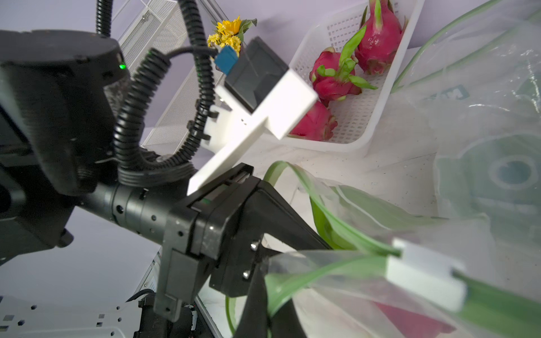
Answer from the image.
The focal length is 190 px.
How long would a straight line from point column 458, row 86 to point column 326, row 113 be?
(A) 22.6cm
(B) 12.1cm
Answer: A
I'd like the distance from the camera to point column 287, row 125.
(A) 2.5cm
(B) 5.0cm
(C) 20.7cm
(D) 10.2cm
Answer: D
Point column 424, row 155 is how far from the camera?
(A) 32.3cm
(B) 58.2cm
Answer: A
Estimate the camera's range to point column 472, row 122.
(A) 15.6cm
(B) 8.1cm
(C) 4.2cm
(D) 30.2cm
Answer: D
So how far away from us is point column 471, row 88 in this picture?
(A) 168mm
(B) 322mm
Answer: B
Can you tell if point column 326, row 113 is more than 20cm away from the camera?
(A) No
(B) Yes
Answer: B
